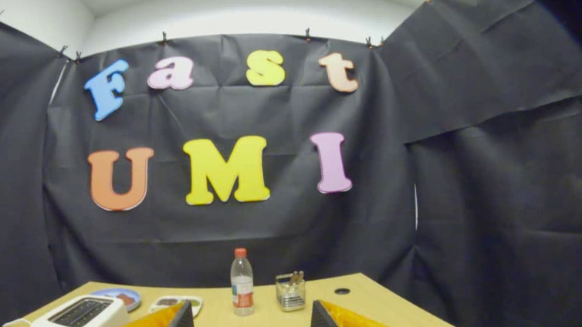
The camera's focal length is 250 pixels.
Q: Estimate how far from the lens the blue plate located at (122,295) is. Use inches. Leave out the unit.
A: 21.7
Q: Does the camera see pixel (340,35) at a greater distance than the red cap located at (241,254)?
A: yep
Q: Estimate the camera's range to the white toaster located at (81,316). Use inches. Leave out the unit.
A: 8.5
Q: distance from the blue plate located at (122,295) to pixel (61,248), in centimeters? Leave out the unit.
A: 48.7
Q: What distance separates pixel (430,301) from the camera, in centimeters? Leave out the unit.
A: 82.5
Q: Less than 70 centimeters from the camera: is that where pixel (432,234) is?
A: nope
